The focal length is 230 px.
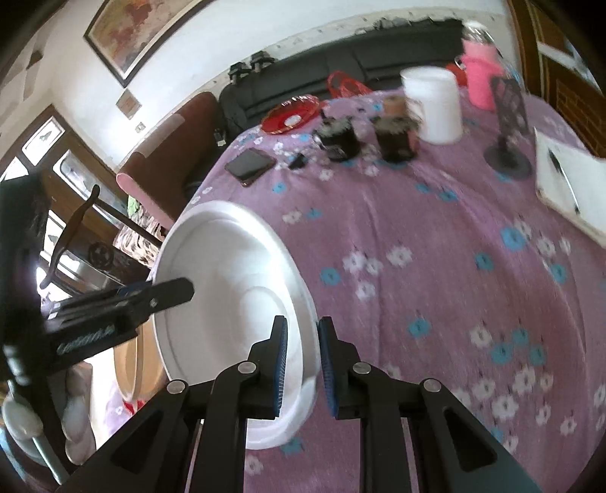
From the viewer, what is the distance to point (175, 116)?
1.18 m

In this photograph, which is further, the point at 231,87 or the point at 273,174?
the point at 231,87

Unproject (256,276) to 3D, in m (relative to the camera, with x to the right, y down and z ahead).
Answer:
(-0.028, 0.010, 0.152)

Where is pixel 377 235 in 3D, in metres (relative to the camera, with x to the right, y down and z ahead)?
(0.084, -0.029, 0.241)

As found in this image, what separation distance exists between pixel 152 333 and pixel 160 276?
0.09 m

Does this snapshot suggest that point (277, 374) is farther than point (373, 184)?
No

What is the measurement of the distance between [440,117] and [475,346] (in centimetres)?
29.1

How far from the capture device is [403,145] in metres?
0.26

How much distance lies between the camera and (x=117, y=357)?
241 millimetres

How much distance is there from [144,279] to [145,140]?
91.8 centimetres

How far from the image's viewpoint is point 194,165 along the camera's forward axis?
52.90 inches

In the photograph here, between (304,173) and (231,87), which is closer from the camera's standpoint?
(304,173)

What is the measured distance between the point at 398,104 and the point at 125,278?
3.108 ft

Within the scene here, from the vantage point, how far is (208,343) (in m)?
0.16

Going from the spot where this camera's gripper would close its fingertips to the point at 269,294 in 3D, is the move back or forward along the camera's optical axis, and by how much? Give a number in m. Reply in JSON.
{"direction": "forward", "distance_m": 0.022}

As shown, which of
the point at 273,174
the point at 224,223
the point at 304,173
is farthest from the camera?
the point at 273,174

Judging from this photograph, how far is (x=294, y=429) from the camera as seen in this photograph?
0.294 ft

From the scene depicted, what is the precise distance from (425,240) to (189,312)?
229 mm

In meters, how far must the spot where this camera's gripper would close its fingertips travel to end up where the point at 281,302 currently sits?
0.03

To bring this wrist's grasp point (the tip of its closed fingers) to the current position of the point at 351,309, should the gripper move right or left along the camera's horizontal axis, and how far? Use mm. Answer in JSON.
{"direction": "right", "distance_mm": 48}

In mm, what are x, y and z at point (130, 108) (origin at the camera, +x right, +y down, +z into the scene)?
(-1723, -1566, 1501)

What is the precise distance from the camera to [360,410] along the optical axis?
61 millimetres

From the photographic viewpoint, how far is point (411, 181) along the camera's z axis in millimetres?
256

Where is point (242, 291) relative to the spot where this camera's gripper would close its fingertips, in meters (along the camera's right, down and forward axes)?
(-0.041, -0.016, 0.029)

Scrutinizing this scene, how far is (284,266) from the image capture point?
0.10 meters

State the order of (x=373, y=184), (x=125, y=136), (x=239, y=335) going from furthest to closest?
(x=125, y=136), (x=373, y=184), (x=239, y=335)

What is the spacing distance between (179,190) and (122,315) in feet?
4.75
